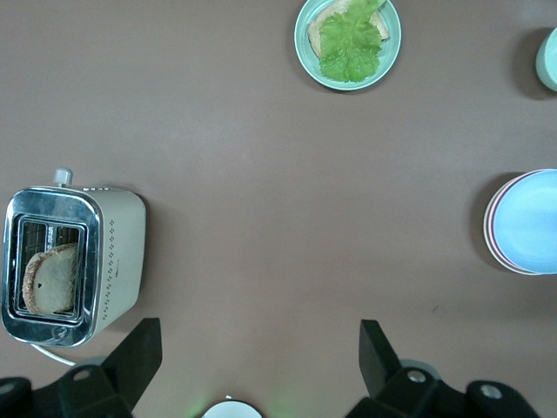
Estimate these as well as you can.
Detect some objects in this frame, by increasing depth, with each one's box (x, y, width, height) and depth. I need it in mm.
- bread slice: [23, 243, 54, 71], 475 mm
- silver toaster: [1, 169, 145, 178], 506 mm
- green lettuce leaf: [319, 0, 67, 82], 621 mm
- bread slice: [308, 0, 82, 57], 626 mm
- light blue plate: [294, 0, 107, 91], 632 mm
- light blue plate: [493, 170, 64, 104], 651 mm

